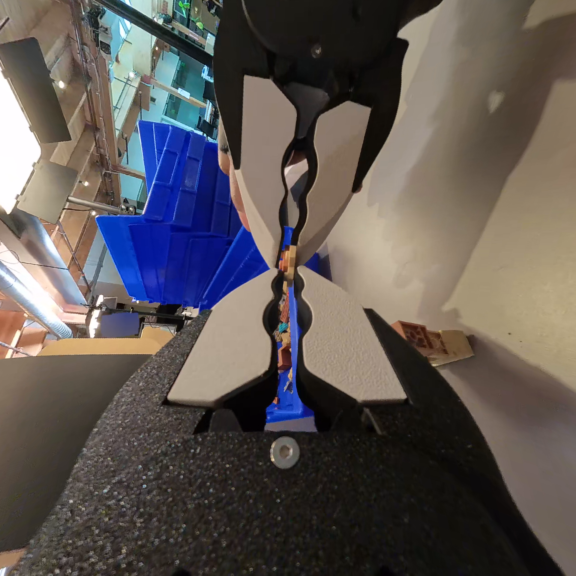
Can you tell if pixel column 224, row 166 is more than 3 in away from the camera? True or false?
true
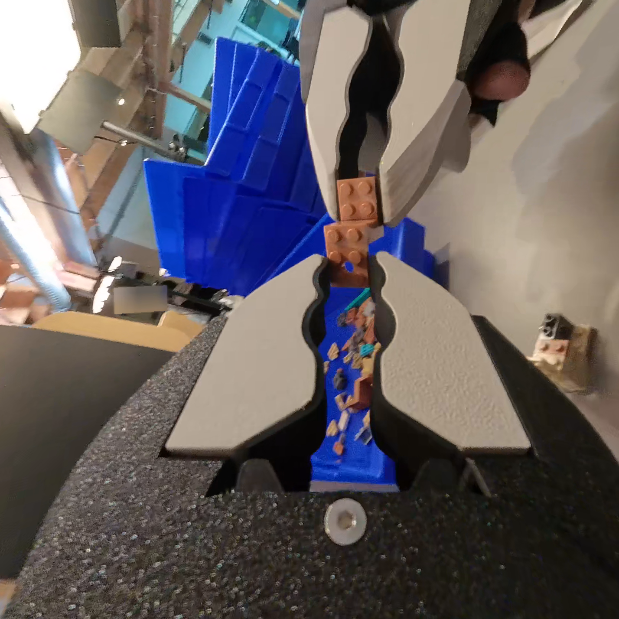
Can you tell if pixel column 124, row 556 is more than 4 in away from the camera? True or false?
false
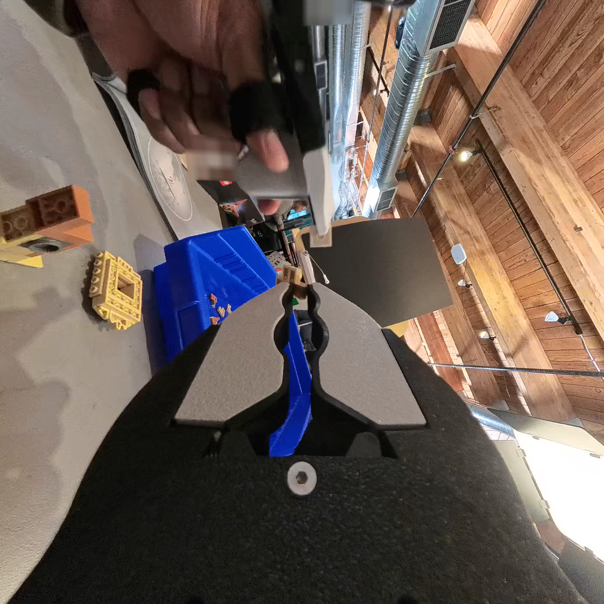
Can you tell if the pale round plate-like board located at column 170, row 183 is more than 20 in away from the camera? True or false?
false
